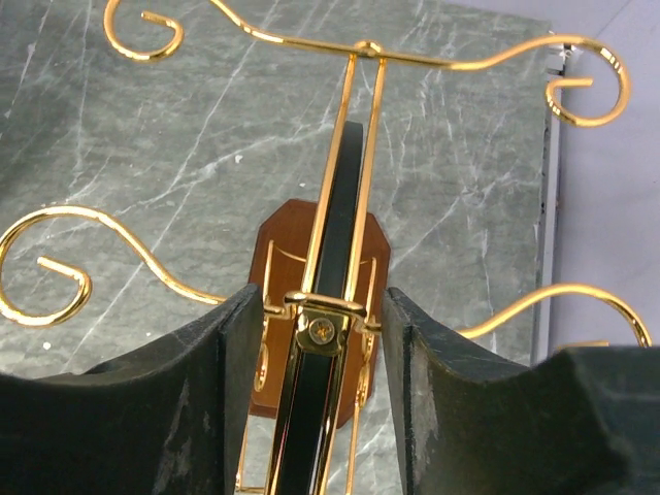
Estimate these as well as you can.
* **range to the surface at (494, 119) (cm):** 47.0
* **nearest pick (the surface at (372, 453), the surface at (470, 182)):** surface at (372, 453)
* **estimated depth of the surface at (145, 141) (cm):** 44.3
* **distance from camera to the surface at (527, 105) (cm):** 47.6
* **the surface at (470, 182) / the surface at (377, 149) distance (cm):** 11.0
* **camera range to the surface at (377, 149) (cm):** 45.4
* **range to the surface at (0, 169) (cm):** 42.8
